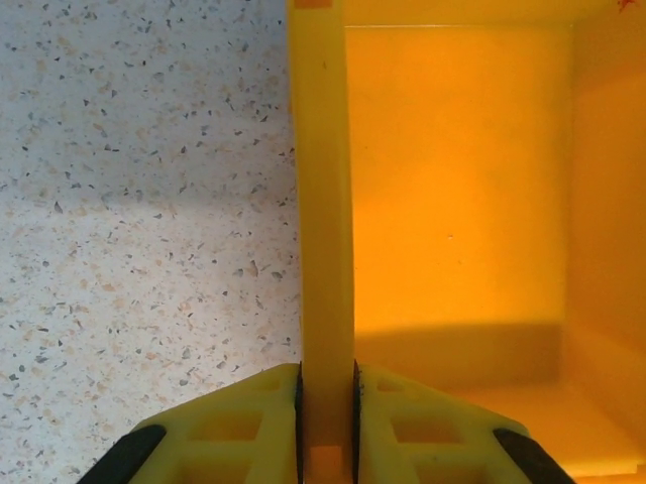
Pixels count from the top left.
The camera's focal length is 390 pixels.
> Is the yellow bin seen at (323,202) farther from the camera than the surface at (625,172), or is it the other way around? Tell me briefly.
Probably the surface at (625,172).
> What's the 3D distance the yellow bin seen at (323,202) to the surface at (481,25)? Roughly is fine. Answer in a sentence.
It comes to 11 centimetres.
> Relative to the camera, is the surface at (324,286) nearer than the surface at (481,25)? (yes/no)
Yes.
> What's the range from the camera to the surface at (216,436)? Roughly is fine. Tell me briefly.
7 centimetres or so.
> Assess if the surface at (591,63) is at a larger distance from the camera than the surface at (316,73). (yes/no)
Yes.
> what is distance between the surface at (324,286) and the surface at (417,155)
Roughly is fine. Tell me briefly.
approx 9 centimetres
